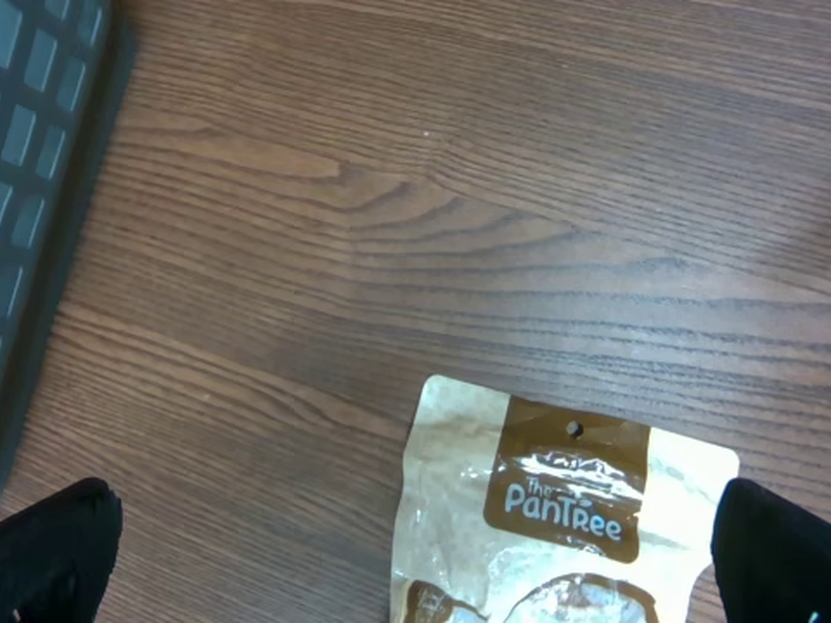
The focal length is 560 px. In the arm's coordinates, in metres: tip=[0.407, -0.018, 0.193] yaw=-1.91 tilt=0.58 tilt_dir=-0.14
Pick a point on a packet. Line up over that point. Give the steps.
Packet: pixel (556, 511)
Going straight down, the gripper lands at: (453, 423)
Error right in the picture: about 0.049 m
Error up in the picture: about -0.040 m
Picture right, in the arm's axes = (cos(yaw), sin(yaw)) = (cos(-1.91), sin(-1.91)) = (-0.333, -0.943)
Picture up, in the arm's axes = (-sin(yaw), cos(yaw)) = (0.943, -0.333)
Move = error right * picture right + error up * picture up = 0.049 * (-0.333, -0.943) + (-0.040) * (0.943, -0.333) = (-0.054, -0.033) m
Target = tip + move = (0.407, -0.018) + (-0.054, -0.033) = (0.353, -0.051) m
Length of the move = sqrt((-0.054)^2 + (-0.033)^2) = 0.063 m
Lined up to begin with (within 0.02 m)? 0.063 >= 0.02, so no
